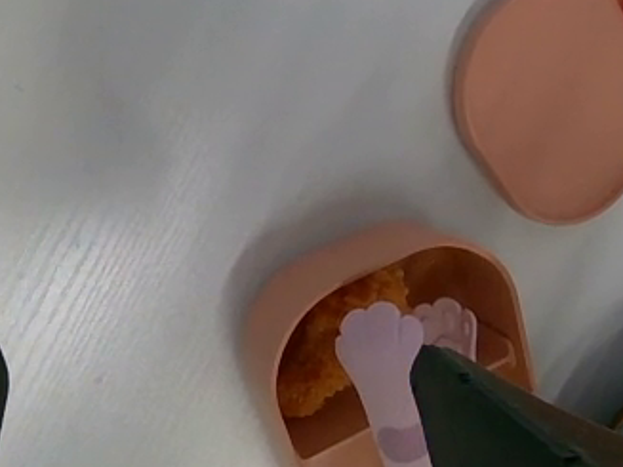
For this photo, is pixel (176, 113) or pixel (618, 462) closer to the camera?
pixel (618, 462)

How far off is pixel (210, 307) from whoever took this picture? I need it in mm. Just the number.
281

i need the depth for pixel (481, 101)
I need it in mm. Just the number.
301

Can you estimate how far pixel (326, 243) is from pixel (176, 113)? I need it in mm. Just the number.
78

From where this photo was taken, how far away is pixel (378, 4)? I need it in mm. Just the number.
279

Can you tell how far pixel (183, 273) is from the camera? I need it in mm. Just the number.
273

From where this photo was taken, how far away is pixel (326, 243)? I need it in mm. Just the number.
293

